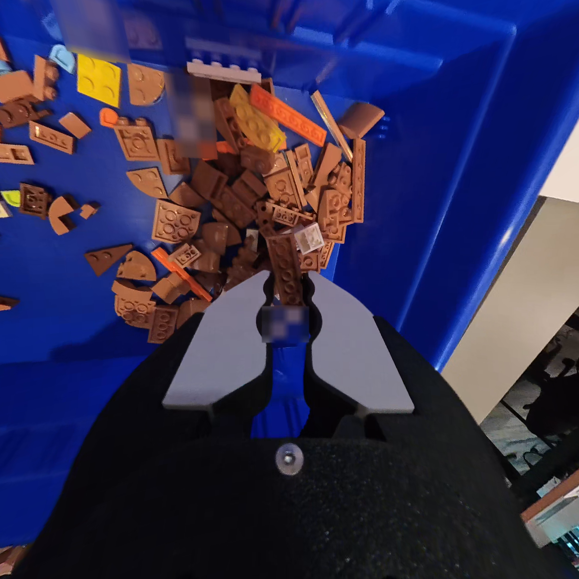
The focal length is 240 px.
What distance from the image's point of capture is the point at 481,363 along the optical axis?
298 millimetres

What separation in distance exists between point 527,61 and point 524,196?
39 mm

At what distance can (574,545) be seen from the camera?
3.57 meters

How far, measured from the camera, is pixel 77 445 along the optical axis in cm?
13.8

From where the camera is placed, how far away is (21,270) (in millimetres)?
146

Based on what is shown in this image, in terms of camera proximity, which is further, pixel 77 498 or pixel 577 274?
pixel 577 274

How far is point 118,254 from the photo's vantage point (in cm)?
14.9

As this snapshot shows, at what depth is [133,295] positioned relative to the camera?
0.524ft

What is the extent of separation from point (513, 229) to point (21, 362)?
28.9 centimetres

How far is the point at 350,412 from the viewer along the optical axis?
0.07 meters

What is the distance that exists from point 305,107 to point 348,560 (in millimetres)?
174

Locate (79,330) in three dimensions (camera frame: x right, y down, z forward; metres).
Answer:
(-0.147, 0.029, 0.170)

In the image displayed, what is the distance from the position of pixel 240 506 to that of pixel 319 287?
0.08 meters

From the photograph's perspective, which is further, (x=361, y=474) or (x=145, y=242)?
(x=145, y=242)

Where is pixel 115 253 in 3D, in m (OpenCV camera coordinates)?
(-0.106, -0.022, 0.148)

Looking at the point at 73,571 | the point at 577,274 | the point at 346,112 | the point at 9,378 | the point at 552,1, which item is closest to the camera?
the point at 73,571

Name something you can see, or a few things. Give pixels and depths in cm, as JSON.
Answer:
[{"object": "long brown plate", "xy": [283, 266], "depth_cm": 12.7}, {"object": "blue bin", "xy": [423, 156], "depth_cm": 10.8}]

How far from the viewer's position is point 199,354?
78 mm
